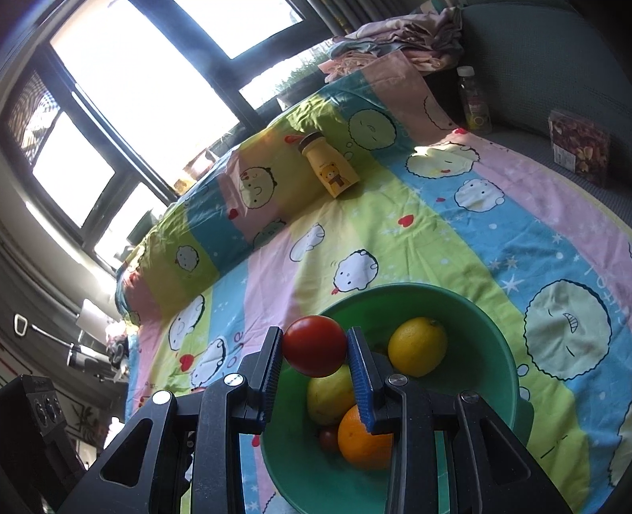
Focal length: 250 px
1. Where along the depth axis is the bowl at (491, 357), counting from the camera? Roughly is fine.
13 centimetres.
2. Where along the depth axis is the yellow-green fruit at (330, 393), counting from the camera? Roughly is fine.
19 centimetres.
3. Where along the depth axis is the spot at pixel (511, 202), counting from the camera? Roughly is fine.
27 centimetres.
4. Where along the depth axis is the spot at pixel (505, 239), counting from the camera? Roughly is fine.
24 centimetres.
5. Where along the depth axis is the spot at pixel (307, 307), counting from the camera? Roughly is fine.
34 centimetres.
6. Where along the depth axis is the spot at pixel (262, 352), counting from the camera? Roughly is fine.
9 centimetres.
